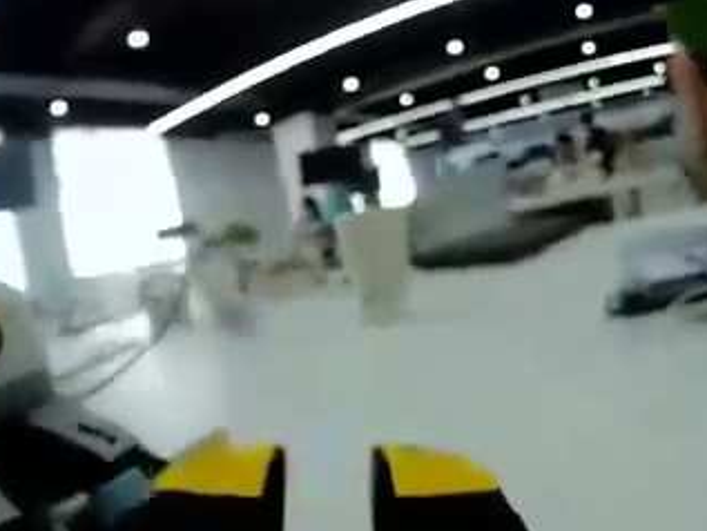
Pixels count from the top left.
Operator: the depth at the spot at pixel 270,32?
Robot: 417 cm
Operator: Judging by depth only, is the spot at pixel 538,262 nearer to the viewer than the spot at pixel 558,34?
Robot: yes
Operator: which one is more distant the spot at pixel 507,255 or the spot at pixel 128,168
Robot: the spot at pixel 128,168
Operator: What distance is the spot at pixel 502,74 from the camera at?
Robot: 535 cm
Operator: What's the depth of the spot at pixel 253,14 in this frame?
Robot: 374 cm
